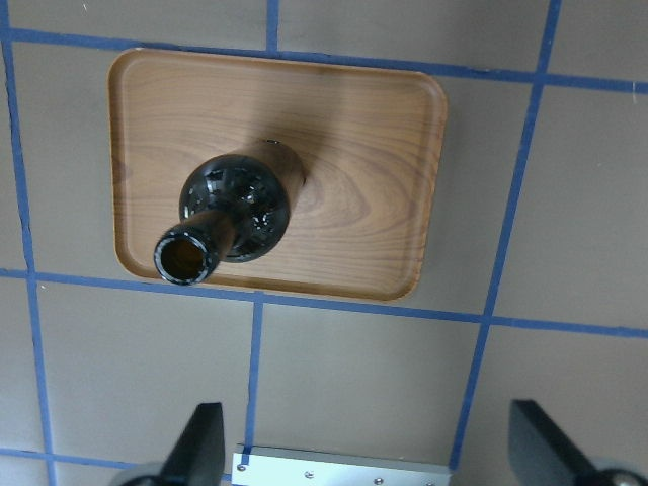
Input: I need the approach-axis distance from the fingertips to the bottle near (x=239, y=197).
a) 63 millimeters b) 132 millimeters
Output: b
Input: In the direction the gripper is pointing, how far off is the wooden tray near (x=362, y=127)?
a) 296 millimeters b) 529 millimeters c) 946 millimeters
Output: a
Input: what's the side-to-side gap from the fingers to the bottle near (x=239, y=197)
a) 66 millimeters to the left b) 66 millimeters to the right
Output: a
Input: For the gripper to line up with the wooden tray near (x=362, y=127), what vertical move in the tool frame is needed?
a) 135 millimeters up b) 135 millimeters down
Output: a
